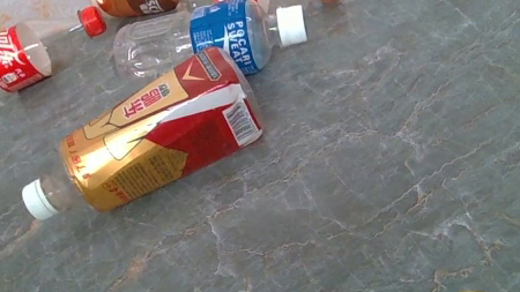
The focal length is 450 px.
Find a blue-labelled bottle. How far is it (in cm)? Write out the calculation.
Pixel: (149, 46)
Edge pixels: (114, 41), (307, 34)
Span in the image = √((307 − 114)² + (41 − 34)²) = 193 px
Physical span ≈ 16.1 cm
Distance = focal length × physical span ÷ span in the image = 450 × 16.1 ÷ 193 = 37.5 cm
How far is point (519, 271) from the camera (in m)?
0.239
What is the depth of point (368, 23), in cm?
39.0
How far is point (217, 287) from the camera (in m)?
0.290
